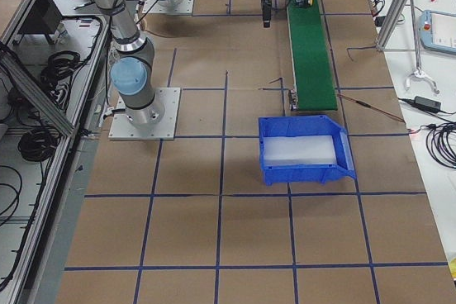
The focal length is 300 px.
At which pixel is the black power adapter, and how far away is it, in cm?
(432, 105), 131.5 cm
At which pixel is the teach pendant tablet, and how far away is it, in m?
(446, 32), 1.533 m
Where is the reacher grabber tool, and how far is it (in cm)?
(418, 73), 142.4 cm
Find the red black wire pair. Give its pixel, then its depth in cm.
(361, 103), 125.6 cm
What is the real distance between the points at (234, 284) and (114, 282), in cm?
36.5
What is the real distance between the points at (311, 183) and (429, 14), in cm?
122.1
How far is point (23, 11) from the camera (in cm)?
156.2
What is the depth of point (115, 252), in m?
0.970
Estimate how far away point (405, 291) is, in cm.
90.5
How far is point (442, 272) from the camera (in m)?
0.929
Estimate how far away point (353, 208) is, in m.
1.034
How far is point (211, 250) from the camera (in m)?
0.971
